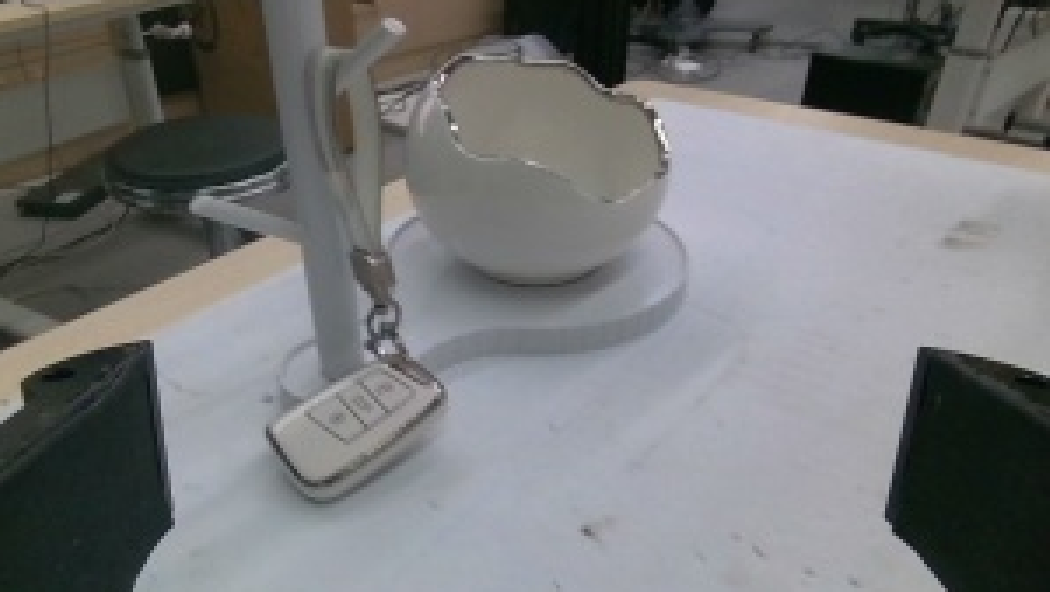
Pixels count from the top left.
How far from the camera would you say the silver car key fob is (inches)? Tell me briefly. 12.0 inches from the camera.
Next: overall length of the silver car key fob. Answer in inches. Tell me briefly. 2.7 inches end to end.
